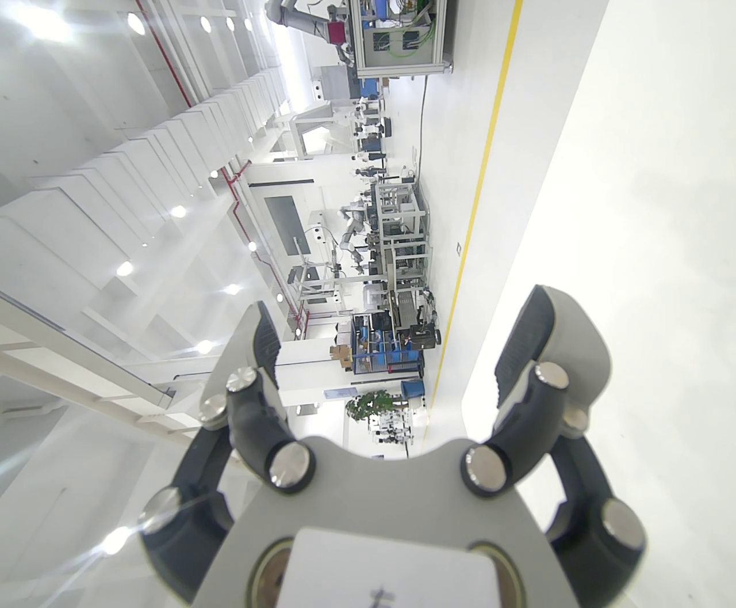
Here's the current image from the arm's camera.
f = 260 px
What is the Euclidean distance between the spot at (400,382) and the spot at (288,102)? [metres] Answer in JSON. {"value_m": 7.3}
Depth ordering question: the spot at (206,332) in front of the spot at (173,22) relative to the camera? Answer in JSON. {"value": false}
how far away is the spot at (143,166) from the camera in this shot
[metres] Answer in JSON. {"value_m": 3.6}
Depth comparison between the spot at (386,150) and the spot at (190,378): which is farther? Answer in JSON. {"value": "spot at (386,150)"}
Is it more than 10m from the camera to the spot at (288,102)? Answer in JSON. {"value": false}
